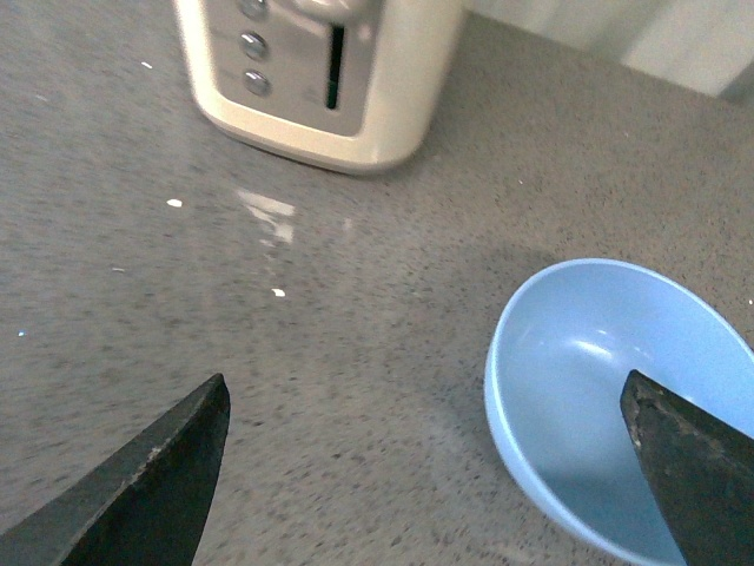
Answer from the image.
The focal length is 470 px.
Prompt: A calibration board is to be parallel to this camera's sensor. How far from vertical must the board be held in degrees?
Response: 57°

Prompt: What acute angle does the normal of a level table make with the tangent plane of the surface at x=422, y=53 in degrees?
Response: 3°

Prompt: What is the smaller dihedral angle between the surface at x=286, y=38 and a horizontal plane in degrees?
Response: 89°

